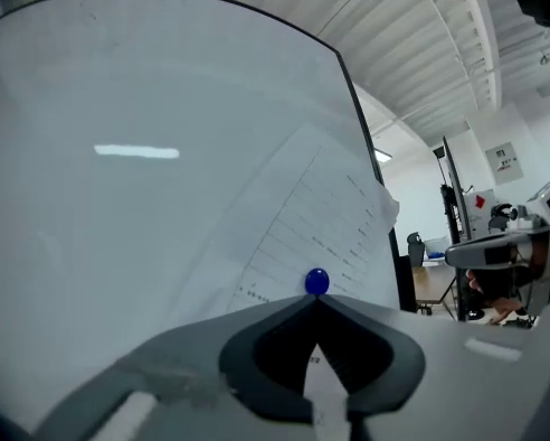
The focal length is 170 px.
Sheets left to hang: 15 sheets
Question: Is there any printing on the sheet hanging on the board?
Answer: Yes, there is.

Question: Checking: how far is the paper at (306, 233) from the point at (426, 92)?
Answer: 306.0 centimetres

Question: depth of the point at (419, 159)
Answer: 241.2 centimetres

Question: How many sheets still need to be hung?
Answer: There are 15 sheets left to hang.

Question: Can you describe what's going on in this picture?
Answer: A dark gripper is reaching toward a large whiteboard where a printed sheet of paper hangs, with a small round blue object in front of it. Off to the right is a bright indoor room with a pale ribbed ceiling, some furniture and equipment.

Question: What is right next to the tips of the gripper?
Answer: A round blue object

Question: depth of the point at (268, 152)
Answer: 16.6 centimetres

